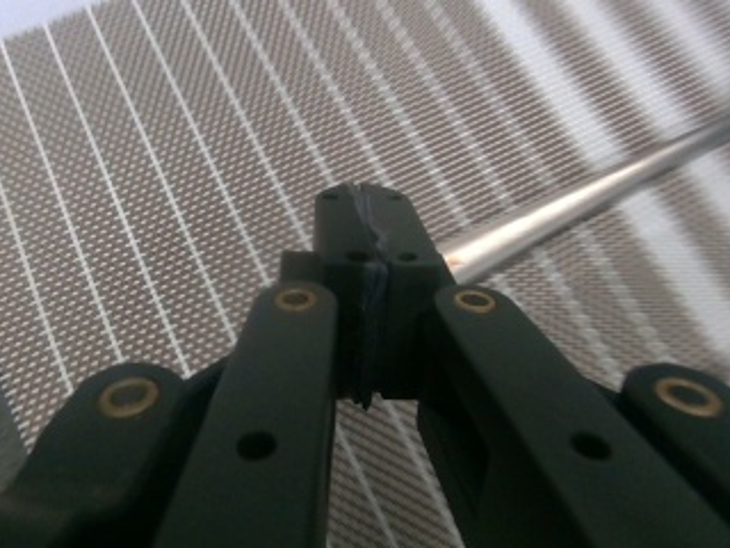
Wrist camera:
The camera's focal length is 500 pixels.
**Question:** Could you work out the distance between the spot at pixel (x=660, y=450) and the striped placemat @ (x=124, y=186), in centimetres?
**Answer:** Just about 12 cm.

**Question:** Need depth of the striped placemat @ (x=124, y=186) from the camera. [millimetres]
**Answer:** Its depth is about 119 mm.

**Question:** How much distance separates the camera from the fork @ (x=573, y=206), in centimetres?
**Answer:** I'd estimate 13 cm.

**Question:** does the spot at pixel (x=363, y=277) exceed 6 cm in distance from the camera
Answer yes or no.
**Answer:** Yes.

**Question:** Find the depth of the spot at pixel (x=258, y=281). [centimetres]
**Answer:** I'd say 12 cm.

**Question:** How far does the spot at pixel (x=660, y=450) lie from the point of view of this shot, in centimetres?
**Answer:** Somewhere near 6 cm.

